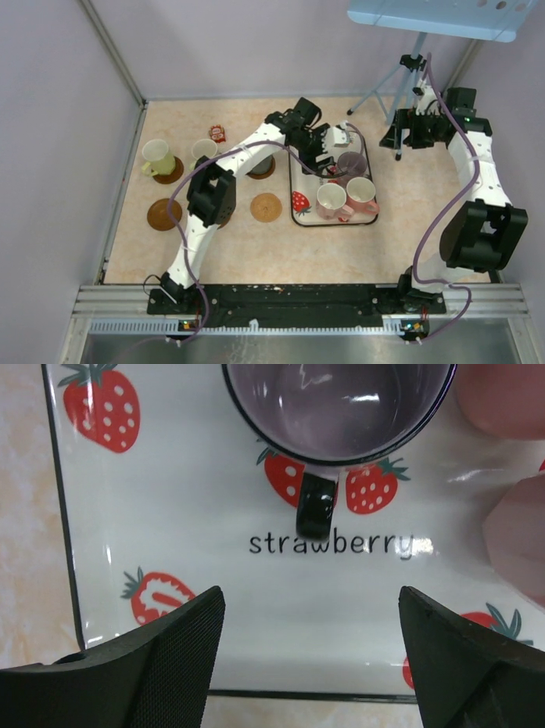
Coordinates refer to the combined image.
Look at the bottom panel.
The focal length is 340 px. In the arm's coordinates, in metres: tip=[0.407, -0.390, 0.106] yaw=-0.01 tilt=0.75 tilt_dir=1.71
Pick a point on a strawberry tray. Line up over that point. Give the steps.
Strawberry tray: pixel (169, 505)
Spot straight below the gripper: (327, 566)
Error right in the picture ≈ -0.106 m
Error up in the picture ≈ 0.040 m
Picture right, in the arm's axes = (cos(yaw), sin(yaw)) = (cos(-0.01), sin(-0.01)) = (1.000, -0.010)
Picture up, in the arm's axes = (-sin(yaw), cos(yaw)) = (0.010, 1.000)
Move = error right · picture right + error up · picture up = -0.106 · (1.000, -0.010) + 0.040 · (0.010, 1.000) = (-0.106, 0.041) m
Target = tip + move = (0.407, -0.390) + (-0.106, 0.041) = (0.301, -0.349) m
Length of the move = √((-0.106)² + 0.041²) = 0.114 m
Lined up to begin with (within 0.02 m)? 0.114 ≥ 0.02, so no
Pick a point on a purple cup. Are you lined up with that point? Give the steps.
Purple cup: pixel (338, 404)
Spot straight below the gripper: (327, 566)
Error right in the picture ≈ 0.006 m
Error up in the picture ≈ 0.101 m
Picture right, in the arm's axes = (cos(yaw), sin(yaw)) = (cos(-0.01), sin(-0.01)) = (1.000, -0.010)
Picture up, in the arm's axes = (-sin(yaw), cos(yaw)) = (0.010, 1.000)
Move = error right · picture right + error up · picture up = 0.006 · (1.000, -0.010) + 0.101 · (0.010, 1.000) = (0.007, 0.101) m
Target = tip + move = (0.407, -0.390) + (0.007, 0.101) = (0.414, -0.289) m
Length of the move = √(0.007² + 0.101²) = 0.101 m
Lined up (within 0.02 m)? 0.101 ≥ 0.02, so no
